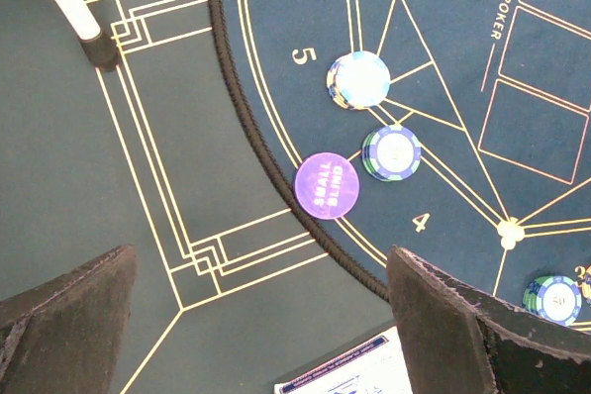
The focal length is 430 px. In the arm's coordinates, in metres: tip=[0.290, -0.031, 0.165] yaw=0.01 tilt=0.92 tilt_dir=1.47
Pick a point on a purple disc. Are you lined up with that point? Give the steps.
Purple disc: at (325, 177)
Where the gripper would land if lowered vertically: (237, 236)
Gap right in the image ≈ 0.060 m
Gap up in the image ≈ 0.041 m
Image right, in the arm's axes = (cos(yaw), sin(yaw)) = (cos(0.01), sin(0.01)) = (1.000, 0.010)
Image up, in the arm's axes = (-sin(yaw), cos(yaw)) = (-0.010, 1.000)
Move = gap right * image right + gap up * image up = 0.060 * (1.000, 0.010) + 0.041 * (-0.010, 1.000) = (0.060, 0.042) m
New position = tip + move = (0.290, -0.031) + (0.060, 0.042) = (0.350, 0.011) m
Distance to move = sqrt(0.060^2 + 0.042^2) = 0.073 m
Lined up (within 0.02 m)? 0.073 >= 0.02, so no
